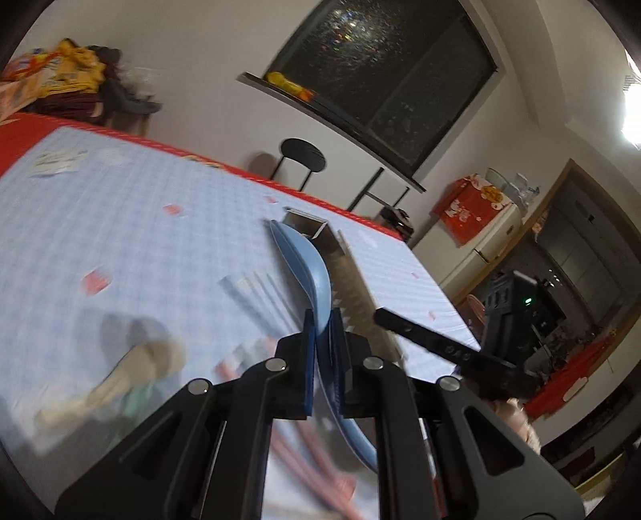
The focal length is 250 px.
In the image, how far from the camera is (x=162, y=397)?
0.441 ft

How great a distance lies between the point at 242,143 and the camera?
112.0 centimetres

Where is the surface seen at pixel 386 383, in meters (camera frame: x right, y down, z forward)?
(0.021, 0.040, 0.068)

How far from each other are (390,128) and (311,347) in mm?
1759

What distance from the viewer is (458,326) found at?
0.587 meters

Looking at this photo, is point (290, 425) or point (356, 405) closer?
point (356, 405)

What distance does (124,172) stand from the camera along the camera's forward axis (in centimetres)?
27.2

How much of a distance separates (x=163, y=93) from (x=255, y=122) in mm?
499

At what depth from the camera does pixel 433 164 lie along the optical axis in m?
1.713

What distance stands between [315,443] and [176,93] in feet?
4.190

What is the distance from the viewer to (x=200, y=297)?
228 millimetres

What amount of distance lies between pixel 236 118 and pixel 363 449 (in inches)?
50.21

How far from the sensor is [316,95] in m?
1.169

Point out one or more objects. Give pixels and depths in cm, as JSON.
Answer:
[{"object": "beige spoon", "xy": [132, 367], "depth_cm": 12.4}, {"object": "blue spoon", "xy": [308, 263], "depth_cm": 11.7}, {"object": "black stool", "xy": [303, 156], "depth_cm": 110.9}, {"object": "table", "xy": [119, 223], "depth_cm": 21.5}]

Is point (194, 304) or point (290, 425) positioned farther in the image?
point (194, 304)

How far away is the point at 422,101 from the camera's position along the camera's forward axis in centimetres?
139.3

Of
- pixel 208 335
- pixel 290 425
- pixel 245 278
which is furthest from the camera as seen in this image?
pixel 245 278

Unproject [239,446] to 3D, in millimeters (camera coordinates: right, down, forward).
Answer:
(-20, 46, 45)
